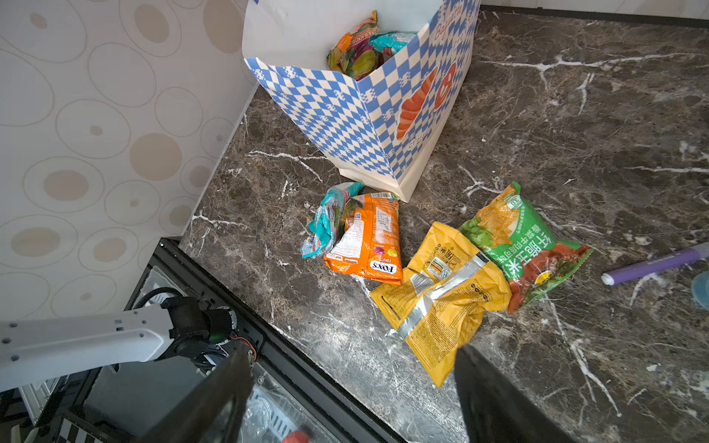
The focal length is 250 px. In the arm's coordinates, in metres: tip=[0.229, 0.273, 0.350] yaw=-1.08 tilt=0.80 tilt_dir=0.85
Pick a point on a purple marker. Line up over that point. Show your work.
Purple marker: pixel (621, 275)
Spot straight below the gripper: (423, 314)
Offset right in the picture ≈ 0.249 m
Offset up in the picture ≈ 0.047 m
Picture right, in the arm's axes = (cos(yaw), sin(yaw)) = (cos(-1.08), sin(-1.08)) = (0.471, -0.882)
Picture up, in the arm's axes = (-sin(yaw), cos(yaw)) = (0.882, 0.471)
Move = offset right · picture right + offset up · picture up = 0.249 · (0.471, -0.882) + 0.047 · (0.882, 0.471) = (0.159, -0.197) m
Target = tip + move = (0.229, 0.273) + (0.159, -0.197) = (0.388, 0.076) m
Distance to move = √(0.159² + (-0.197)²) = 0.253 m
Lined up before the move (within 0.02 m)? 0.253 ≥ 0.02, so no
